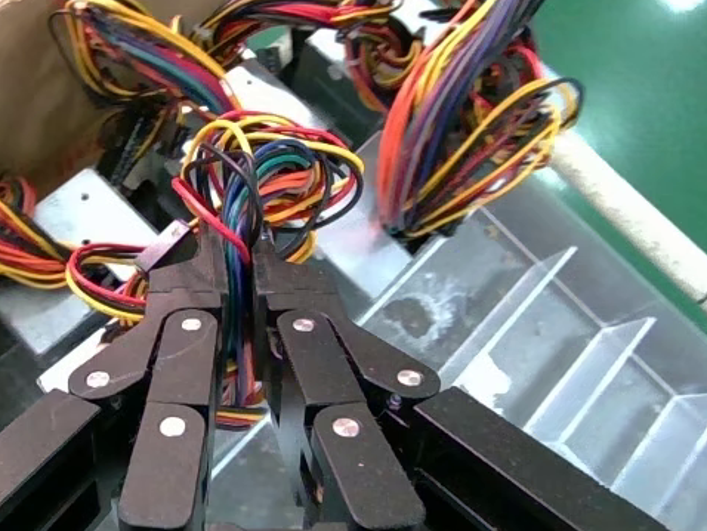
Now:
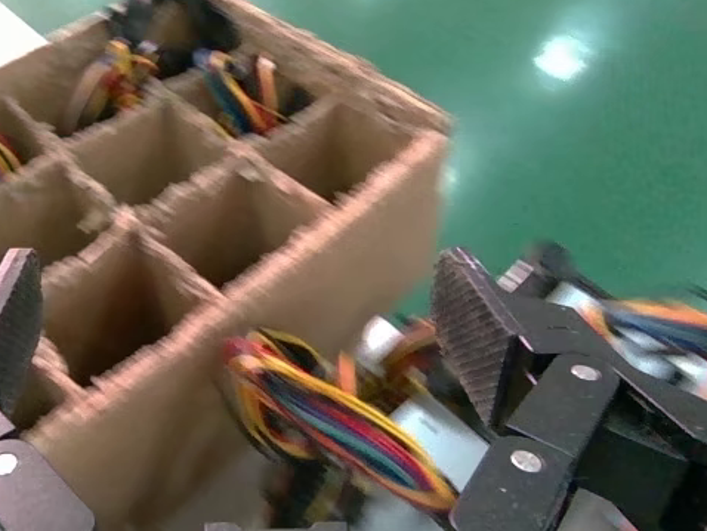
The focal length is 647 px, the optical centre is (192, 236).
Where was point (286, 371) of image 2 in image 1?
[112, 7]
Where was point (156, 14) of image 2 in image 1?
out of view
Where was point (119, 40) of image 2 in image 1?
out of view
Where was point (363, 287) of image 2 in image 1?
out of view
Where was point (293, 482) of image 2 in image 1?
[124, 124]
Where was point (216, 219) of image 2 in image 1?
out of view
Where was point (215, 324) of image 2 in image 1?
out of view
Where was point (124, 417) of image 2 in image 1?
out of view
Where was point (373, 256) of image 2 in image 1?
out of view
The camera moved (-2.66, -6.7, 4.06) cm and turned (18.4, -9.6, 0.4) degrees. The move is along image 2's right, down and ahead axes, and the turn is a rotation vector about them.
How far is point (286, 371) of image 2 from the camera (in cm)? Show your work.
Same point in image 1: (112, 7)
Lens distortion: small
With the camera's turn undone = (112, 7) rotated by (-18.4, 9.6, -0.4) degrees = (222, 225)
Disparity in y = 225 - 371 = -146 px
Pixels from centre = 225 - 236 = -11 px
Depth = (focal length * move down - pixels from centre * move ahead) / disparity = (647 * (-6.7) - (-11) * 4.06) / (-146) = (-4334.9 - (-44.66)) / (-146) = -4290.24 / (-146) = 29.4 cm
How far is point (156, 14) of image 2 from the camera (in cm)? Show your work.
Same point in image 1: out of view, so can't triangulate
Estimated depth: about 49.9 cm
